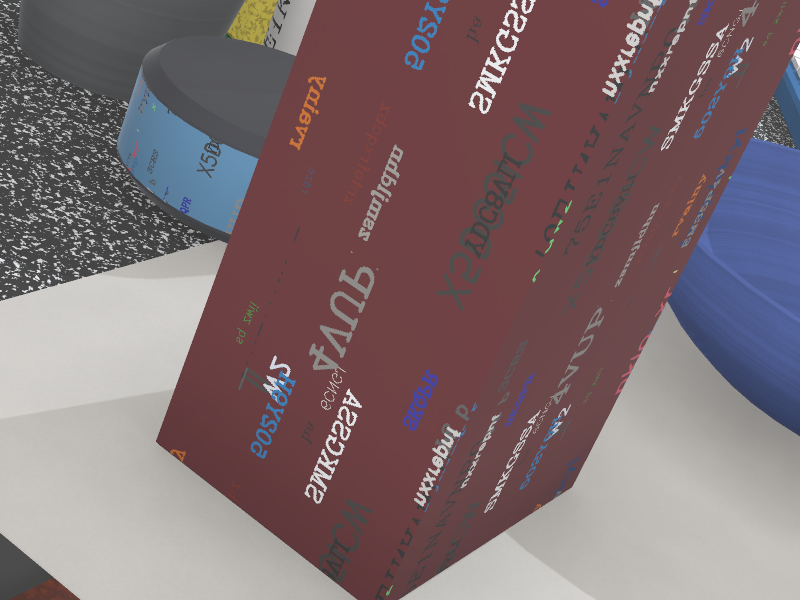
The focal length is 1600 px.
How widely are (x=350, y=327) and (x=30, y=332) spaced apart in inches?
3.84

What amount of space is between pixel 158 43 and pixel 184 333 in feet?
0.47

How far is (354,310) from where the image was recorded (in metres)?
0.33

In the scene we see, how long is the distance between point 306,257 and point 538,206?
0.06 meters

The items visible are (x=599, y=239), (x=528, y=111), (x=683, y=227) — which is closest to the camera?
(x=528, y=111)

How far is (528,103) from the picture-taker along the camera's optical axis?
295mm

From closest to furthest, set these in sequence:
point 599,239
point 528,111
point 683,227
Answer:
point 528,111 → point 599,239 → point 683,227

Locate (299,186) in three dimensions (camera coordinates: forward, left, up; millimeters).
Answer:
(327, 21, 23)

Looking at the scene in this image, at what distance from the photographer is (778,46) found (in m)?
0.35

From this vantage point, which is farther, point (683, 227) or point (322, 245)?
point (683, 227)

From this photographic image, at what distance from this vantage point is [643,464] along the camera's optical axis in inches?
17.37

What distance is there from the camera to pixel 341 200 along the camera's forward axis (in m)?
0.32

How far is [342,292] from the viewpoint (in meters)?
0.33

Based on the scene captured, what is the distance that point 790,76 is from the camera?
84.3cm

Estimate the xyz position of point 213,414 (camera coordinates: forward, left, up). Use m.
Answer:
(0.352, 0.041, -0.025)

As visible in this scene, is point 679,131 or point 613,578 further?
point 613,578

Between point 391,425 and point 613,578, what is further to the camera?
point 613,578

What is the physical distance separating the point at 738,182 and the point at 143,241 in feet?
0.76

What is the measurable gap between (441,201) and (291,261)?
1.56 inches

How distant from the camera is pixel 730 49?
32.2cm

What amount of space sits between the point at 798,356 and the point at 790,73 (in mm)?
442

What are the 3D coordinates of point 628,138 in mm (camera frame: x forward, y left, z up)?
(302, -43, 31)

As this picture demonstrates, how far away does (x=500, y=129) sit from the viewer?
11.79 inches
